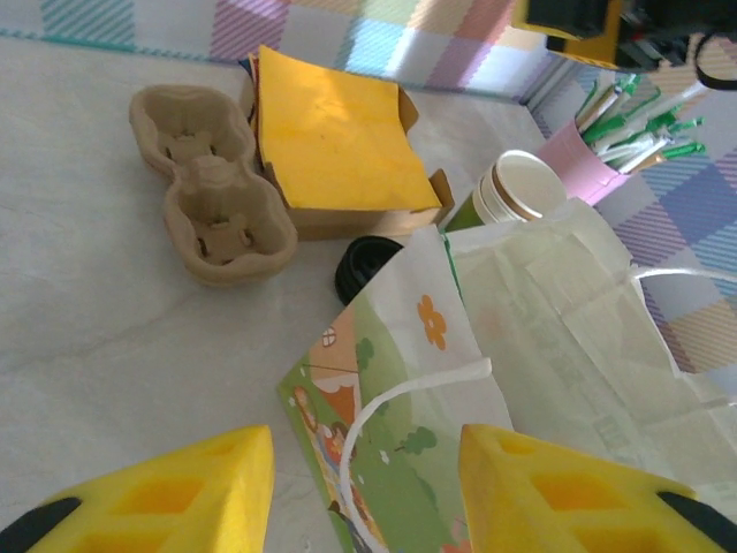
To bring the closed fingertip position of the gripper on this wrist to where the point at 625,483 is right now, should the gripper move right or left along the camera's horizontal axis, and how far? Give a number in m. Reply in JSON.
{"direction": "right", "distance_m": 0.038}

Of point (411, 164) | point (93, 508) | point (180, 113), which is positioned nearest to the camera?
point (93, 508)

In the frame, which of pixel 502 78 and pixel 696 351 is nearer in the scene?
pixel 696 351

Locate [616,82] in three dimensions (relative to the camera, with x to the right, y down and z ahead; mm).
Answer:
(276, -212, 485)

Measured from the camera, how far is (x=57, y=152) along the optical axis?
425 mm

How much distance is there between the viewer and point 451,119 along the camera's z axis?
71.9cm

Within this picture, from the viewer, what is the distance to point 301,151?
501 mm

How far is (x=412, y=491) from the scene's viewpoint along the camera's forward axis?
24.8cm

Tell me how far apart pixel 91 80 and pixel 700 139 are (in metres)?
0.805

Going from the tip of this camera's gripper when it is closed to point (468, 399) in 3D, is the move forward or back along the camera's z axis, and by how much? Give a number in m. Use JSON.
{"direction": "forward", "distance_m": 0.095}

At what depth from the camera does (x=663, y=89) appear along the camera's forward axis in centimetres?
69.1

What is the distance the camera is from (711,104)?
2.103ft

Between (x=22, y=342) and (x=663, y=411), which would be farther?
(x=22, y=342)

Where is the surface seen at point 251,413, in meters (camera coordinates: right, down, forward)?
(-0.094, 0.115, 0.384)

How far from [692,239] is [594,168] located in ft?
0.919

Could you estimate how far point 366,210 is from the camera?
1.547 ft

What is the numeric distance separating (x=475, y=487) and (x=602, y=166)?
0.535 metres

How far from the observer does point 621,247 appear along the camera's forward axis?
9.86 inches

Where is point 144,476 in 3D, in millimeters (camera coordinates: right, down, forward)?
(-34, 31, 70)

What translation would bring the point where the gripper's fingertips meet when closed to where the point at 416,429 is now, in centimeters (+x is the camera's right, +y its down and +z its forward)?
(2.7, 4.2, 13.8)

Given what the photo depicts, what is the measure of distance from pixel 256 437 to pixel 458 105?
0.758 m

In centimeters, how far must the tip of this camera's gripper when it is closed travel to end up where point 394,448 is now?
16.9

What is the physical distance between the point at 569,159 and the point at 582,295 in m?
0.334

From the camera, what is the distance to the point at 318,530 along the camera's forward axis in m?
0.361

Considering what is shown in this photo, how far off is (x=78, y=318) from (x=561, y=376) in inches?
14.52

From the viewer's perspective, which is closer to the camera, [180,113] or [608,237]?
[608,237]

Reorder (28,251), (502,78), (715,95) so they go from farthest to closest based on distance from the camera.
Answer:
(502,78), (715,95), (28,251)
